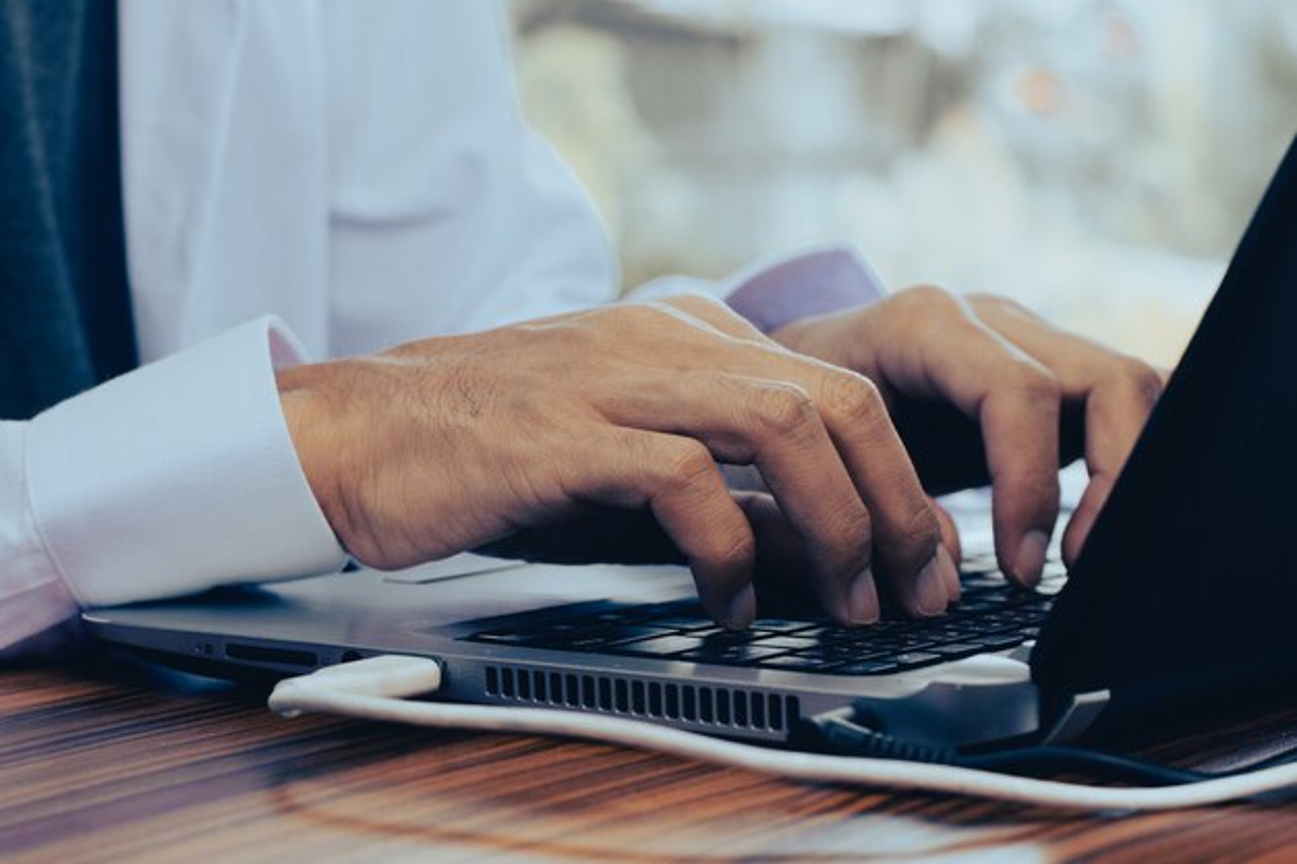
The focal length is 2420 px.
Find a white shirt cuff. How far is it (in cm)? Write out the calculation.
Pixel: (177, 475)
Endpoints: (36, 525), (289, 438)
Span in the image = √((289 - 36)² + (525 - 438)²) = 268 px
Actual span ≈ 7.1 cm
Depth = focal length · actual span / span in the image = 2420 · 7.1 / 268 = 64.1 cm
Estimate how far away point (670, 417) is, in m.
0.600
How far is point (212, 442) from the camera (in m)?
0.636
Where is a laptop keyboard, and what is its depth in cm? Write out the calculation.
Pixel: (800, 637)
Endpoints: (465, 637), (1045, 616)
Span in the image = √((1045 - 465)² + (637 - 616)²) = 580 px
Actual span ≈ 13.8 cm
Depth = focal length · actual span / span in the image = 2420 · 13.8 / 580 = 57.6 cm
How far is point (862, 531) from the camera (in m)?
0.595
